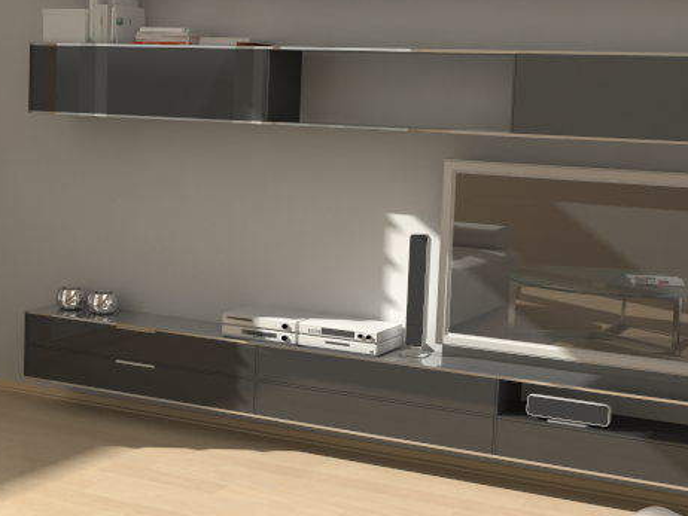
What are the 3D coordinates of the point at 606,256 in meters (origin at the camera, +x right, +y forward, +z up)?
(0.97, 4.97, 0.01)

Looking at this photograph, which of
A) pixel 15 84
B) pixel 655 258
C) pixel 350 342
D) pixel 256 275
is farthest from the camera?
pixel 15 84

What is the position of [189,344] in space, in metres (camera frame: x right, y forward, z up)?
(-0.65, 5.52, -0.36)

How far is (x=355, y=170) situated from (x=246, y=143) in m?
0.52

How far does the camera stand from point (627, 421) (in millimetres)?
5002

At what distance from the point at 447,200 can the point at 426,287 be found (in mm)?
356

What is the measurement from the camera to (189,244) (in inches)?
229

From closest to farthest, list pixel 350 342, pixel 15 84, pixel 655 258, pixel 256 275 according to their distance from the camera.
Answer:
pixel 655 258
pixel 350 342
pixel 256 275
pixel 15 84

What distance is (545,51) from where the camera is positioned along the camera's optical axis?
478 cm

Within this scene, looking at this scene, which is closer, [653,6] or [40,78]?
[653,6]

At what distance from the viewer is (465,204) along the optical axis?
5.18 meters

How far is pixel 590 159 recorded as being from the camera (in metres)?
5.05

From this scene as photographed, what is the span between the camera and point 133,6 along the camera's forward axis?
5.73m

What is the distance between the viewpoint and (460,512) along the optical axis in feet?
15.8

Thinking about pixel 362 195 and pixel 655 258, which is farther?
pixel 362 195

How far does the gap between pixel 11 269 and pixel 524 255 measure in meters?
2.56

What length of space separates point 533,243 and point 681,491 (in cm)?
106

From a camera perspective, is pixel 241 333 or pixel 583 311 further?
pixel 241 333

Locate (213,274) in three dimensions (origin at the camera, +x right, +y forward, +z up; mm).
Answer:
(-574, 5787, -72)

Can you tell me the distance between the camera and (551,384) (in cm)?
489

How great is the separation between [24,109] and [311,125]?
1684 mm

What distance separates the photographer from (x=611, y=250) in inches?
195

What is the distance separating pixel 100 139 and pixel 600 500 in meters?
2.68
